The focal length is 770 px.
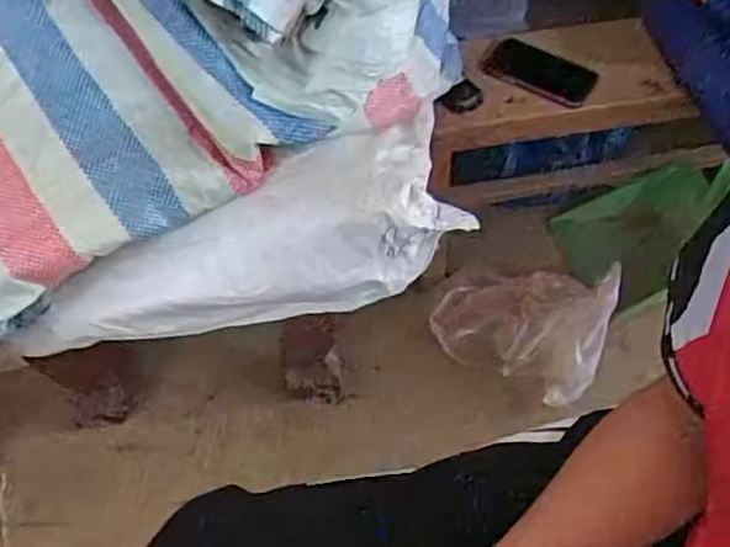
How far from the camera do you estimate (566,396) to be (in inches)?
51.78

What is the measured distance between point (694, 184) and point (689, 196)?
2.8 centimetres

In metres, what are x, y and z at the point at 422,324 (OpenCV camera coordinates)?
(0.101, 0.090, 1.358)

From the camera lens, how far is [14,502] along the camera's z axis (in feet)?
4.007

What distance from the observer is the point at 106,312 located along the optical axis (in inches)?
33.90

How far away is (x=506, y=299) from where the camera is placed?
4.499 feet

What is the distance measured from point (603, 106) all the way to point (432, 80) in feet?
1.167

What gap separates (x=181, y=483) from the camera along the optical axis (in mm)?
1264

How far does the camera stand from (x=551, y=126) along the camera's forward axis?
44.73 inches

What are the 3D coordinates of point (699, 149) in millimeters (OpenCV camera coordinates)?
(667, -247, 1537)

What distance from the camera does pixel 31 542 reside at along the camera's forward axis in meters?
1.199

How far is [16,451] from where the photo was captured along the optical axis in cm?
124.9

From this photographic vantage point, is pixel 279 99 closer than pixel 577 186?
Yes

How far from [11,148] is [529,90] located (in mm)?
701

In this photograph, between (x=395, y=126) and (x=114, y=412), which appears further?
(x=114, y=412)

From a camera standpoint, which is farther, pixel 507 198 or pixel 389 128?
pixel 507 198

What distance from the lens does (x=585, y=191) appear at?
59.38 inches

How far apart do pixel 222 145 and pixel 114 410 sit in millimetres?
643

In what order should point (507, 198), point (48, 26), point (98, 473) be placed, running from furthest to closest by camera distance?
point (507, 198) → point (98, 473) → point (48, 26)

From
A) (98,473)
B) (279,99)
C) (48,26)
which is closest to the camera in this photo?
(279,99)

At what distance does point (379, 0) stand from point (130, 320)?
0.447m

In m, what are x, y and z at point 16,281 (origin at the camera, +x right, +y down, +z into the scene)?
(-0.354, 0.008, 0.783)

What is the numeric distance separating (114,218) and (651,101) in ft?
2.642
